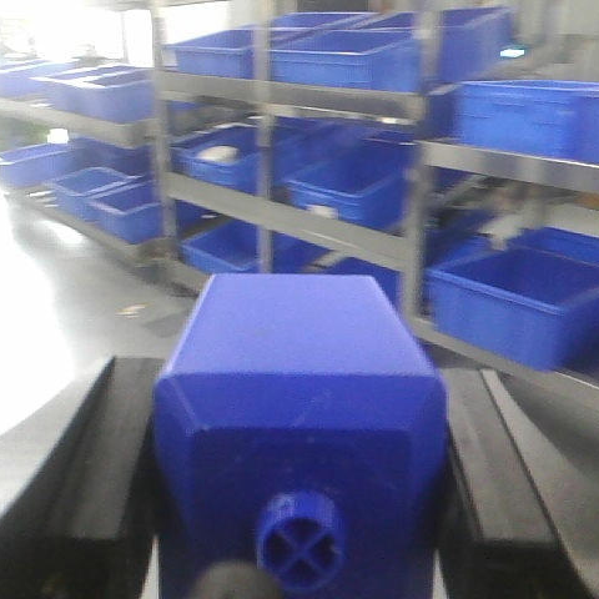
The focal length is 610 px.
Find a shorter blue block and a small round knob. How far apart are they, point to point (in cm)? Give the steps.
Shorter blue block: pixel (295, 399), depth ≈ 8.4 cm
Small round knob: pixel (297, 540), depth ≈ 8.2 cm
Offset across the image ≈ 1.8 cm
Depth offset = 8.4 - 8.2 = 0.2 cm
Total distance = √(offset across the image² + depth offset²) = √(1.8² + 0.2²) = 1.8 cm
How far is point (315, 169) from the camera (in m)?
2.158
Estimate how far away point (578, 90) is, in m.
1.364
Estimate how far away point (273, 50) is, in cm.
189.7
